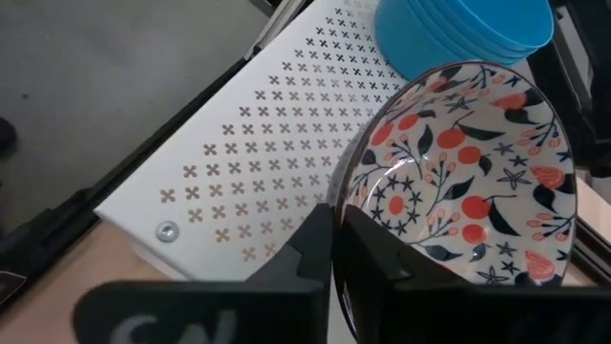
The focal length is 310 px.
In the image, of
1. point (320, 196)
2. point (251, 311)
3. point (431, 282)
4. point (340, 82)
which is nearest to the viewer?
point (251, 311)

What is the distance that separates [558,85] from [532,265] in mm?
359

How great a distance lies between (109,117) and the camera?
1067mm

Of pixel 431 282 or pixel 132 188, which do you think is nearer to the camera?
pixel 431 282

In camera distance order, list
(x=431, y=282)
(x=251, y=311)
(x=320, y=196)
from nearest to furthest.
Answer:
(x=251, y=311)
(x=431, y=282)
(x=320, y=196)

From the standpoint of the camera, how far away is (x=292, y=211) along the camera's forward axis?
0.17 meters

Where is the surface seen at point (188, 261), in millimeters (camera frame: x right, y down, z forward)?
(-54, 41, 143)

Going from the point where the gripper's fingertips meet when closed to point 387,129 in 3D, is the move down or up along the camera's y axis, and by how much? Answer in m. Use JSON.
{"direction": "up", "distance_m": 0.038}

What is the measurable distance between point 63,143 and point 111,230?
943mm

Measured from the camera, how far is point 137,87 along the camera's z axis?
1146 mm

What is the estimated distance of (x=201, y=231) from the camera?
15.0 cm

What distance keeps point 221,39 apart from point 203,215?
140.4 cm

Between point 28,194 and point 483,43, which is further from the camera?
point 28,194

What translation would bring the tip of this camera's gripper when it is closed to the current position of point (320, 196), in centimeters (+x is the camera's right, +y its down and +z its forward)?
(-0.2, -0.5, 7.5)

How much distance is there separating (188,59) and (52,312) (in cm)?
122.2

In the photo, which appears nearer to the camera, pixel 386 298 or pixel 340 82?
pixel 386 298

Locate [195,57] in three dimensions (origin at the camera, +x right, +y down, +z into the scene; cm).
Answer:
(-46.3, -48.3, 129.0)

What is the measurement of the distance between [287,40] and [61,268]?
252mm

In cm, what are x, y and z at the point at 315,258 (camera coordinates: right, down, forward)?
(0.2, 1.8, 6.7)

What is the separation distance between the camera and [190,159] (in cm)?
16.0

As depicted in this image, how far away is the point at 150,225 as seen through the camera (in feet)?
0.47

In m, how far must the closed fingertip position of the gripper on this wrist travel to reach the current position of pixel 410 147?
0.07

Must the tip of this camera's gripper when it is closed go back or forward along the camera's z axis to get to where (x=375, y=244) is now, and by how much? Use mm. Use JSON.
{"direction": "back", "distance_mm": 35}

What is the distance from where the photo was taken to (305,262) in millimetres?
65

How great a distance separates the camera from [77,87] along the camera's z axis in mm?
1059

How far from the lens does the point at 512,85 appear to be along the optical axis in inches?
5.32

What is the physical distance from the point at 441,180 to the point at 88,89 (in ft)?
4.16
